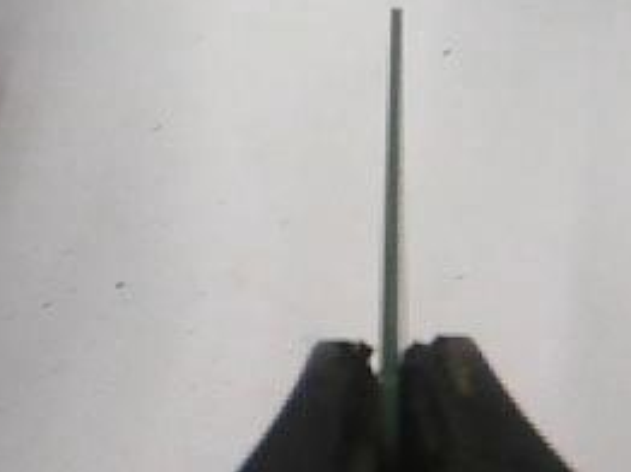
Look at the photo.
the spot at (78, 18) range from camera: 36 centimetres
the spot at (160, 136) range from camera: 35 centimetres
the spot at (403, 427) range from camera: 12 centimetres
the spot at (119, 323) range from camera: 33 centimetres
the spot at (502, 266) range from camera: 35 centimetres
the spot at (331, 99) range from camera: 36 centimetres
